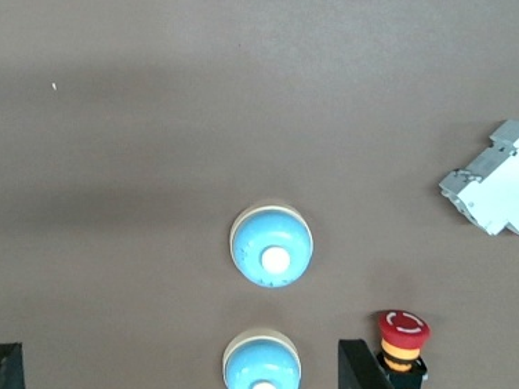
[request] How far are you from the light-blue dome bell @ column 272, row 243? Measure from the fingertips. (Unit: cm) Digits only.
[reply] 23.1
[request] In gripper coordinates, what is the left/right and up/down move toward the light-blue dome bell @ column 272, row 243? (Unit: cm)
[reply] right 5.4 / down 2.9
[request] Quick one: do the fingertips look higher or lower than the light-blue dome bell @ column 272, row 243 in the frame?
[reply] Lower
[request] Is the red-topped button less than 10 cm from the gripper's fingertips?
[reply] No
